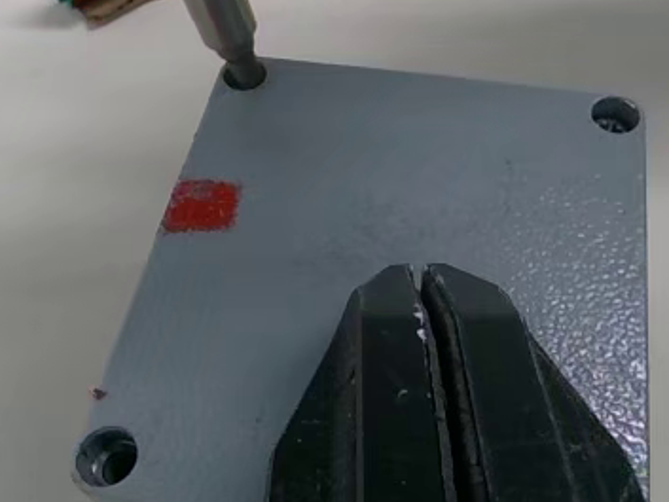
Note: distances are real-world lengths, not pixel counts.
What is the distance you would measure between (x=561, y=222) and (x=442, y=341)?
3.2 cm

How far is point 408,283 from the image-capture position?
0.094 meters

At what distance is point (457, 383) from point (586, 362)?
0.028 m

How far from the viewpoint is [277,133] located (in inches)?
4.44

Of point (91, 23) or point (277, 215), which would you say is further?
point (91, 23)

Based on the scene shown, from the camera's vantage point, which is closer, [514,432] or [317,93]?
[514,432]

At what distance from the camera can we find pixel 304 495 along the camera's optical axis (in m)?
0.062

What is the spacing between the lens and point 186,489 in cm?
8.9

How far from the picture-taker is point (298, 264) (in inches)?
4.00

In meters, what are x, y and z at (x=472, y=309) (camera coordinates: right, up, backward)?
(0.016, -0.007, -0.086)

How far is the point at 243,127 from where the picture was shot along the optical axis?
114 mm

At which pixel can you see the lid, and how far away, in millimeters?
(387, 233), 104 millimeters

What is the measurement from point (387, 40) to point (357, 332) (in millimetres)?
128

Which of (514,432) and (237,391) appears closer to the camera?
(514,432)

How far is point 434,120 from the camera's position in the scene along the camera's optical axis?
114mm

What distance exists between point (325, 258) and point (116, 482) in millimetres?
39

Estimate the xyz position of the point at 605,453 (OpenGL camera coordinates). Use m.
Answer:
(0.023, -0.017, -0.064)

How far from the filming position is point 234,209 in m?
0.107
